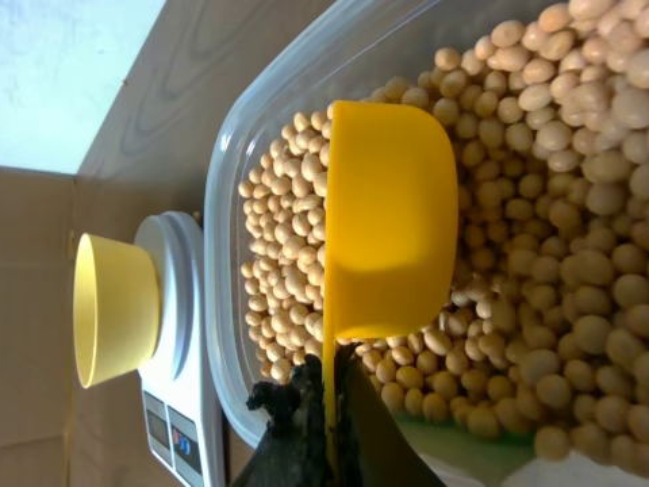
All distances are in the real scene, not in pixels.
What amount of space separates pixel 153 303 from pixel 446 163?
0.921 feet

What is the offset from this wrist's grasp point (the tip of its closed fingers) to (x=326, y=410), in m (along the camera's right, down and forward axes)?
(0.002, -0.005, -0.019)

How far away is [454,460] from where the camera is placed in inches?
3.63

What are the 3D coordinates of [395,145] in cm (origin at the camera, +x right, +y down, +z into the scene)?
(1.5, -2.1, 9.5)

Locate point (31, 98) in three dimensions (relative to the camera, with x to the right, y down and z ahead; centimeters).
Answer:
(-46.6, -23.1, 68.3)

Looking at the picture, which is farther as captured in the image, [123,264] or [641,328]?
[123,264]

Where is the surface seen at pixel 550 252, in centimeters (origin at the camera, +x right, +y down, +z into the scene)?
(5.0, 0.2, 9.7)

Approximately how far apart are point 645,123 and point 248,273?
0.407 ft

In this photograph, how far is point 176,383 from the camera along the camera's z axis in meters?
0.341

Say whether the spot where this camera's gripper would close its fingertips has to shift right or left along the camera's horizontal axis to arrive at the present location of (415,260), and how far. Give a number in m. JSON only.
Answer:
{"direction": "right", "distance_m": 0.021}

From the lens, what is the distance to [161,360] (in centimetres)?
33.1

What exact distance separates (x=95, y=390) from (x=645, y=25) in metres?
0.853

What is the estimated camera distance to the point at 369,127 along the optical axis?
95mm

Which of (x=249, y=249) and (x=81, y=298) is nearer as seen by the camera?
(x=249, y=249)

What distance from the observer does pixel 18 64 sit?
59.0 centimetres

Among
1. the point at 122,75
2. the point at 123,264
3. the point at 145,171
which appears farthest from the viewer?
the point at 122,75

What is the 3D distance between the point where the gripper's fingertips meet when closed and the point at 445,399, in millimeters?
37

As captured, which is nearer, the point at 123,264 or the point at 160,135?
the point at 123,264

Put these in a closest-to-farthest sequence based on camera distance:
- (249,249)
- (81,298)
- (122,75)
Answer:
1. (249,249)
2. (81,298)
3. (122,75)

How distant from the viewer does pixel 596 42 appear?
8.2cm

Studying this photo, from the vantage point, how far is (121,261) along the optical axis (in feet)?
1.046

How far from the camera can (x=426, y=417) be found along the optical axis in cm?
11.2

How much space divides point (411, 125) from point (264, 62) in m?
0.225

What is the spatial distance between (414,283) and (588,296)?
3.3 cm

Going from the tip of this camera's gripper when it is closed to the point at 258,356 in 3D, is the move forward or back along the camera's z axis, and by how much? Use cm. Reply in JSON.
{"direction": "forward", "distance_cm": 6.0}

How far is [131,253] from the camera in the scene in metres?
0.334

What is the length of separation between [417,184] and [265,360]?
0.293 feet
